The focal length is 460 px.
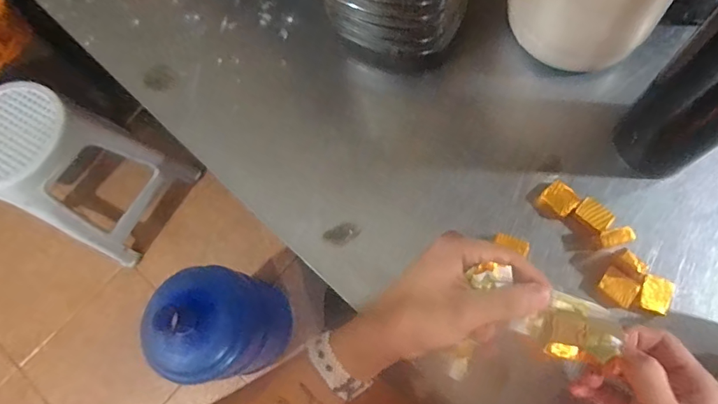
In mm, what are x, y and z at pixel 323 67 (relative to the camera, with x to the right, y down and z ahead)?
(-37, -149, 502)

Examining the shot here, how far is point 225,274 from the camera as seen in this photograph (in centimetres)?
110.2

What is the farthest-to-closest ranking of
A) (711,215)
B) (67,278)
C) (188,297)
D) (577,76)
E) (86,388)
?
(67,278)
(86,388)
(188,297)
(577,76)
(711,215)

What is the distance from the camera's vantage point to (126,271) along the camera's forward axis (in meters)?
1.551

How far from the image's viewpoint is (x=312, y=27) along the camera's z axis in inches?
20.32

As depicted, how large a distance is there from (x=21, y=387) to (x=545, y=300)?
5.465 ft

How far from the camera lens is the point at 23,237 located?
5.643ft

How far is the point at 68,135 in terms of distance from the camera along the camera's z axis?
3.849 feet

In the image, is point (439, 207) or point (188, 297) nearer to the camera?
point (439, 207)

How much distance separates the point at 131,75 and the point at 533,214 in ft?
1.479

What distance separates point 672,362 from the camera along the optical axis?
0.285 meters

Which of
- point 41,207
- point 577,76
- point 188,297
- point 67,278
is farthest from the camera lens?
point 67,278

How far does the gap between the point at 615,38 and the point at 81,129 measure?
1.209 meters

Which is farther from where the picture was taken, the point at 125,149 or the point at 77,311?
the point at 77,311

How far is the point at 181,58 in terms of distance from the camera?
525 millimetres

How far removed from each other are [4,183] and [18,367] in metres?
0.668

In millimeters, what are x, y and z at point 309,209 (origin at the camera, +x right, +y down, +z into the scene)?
(-45, 7, 447)

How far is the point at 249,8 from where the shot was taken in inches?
21.11

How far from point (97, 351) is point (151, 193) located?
51.2 centimetres

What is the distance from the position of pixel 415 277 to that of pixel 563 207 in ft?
0.575

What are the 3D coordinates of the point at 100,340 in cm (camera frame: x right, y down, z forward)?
(-77.9, 41.9, 153.8)

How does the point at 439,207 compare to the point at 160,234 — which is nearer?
the point at 439,207

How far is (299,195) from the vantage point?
453mm
